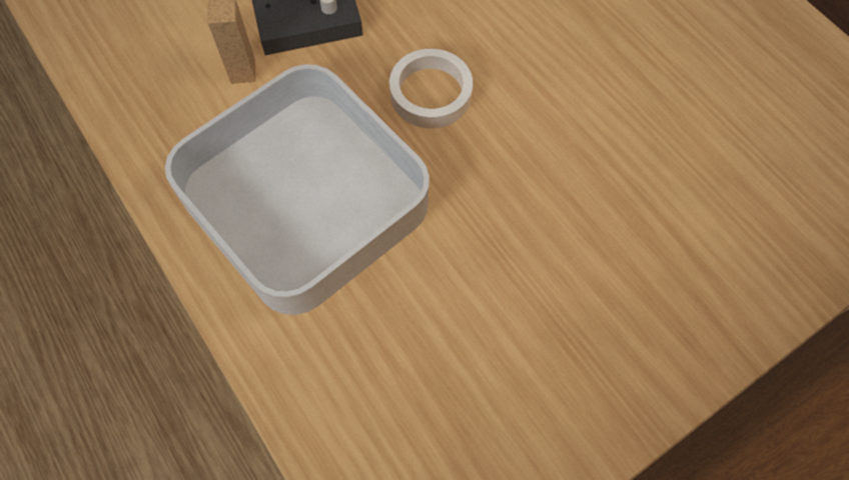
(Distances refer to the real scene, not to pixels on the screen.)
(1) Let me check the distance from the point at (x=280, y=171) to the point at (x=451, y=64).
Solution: 24.0 centimeters
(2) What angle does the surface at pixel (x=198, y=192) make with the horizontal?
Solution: 0 deg
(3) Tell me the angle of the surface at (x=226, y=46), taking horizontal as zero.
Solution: 90 deg
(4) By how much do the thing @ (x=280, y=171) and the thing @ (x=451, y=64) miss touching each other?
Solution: 4.2 centimeters
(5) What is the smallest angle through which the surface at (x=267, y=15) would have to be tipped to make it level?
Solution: 0 deg
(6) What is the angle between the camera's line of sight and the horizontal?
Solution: 66 deg
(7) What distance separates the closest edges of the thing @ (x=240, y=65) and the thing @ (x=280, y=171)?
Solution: 5.0 centimeters
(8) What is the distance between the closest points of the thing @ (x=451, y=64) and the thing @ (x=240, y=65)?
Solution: 16.4 centimeters
